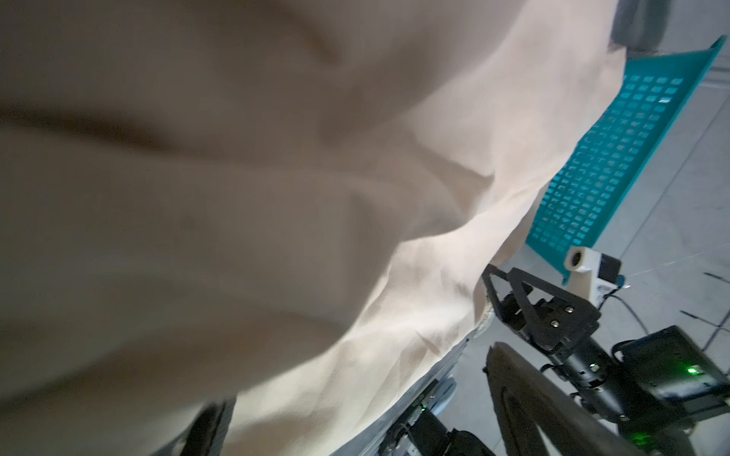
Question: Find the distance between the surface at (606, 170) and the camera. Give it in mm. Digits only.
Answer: 360

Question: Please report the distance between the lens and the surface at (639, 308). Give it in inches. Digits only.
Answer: 21.3

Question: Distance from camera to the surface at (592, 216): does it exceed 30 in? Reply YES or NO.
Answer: NO

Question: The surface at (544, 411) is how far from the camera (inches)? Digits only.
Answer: 2.6

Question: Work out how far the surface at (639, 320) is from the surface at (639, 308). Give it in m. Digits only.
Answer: 0.023

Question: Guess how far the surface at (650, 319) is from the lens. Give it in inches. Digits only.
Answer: 20.9

